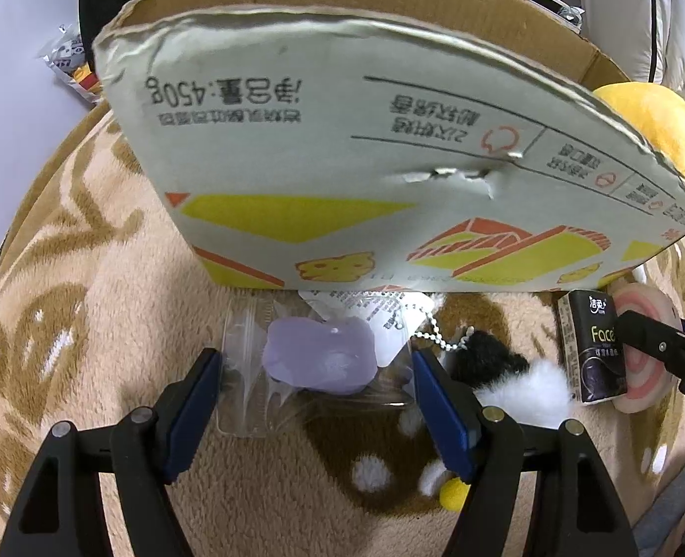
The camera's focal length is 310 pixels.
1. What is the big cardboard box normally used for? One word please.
Packaging
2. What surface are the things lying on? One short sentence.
They're on a fuzzy tan and brown patterned blanket.
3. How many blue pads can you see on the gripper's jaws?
Two blue pads
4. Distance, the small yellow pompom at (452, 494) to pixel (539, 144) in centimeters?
13 centimeters.
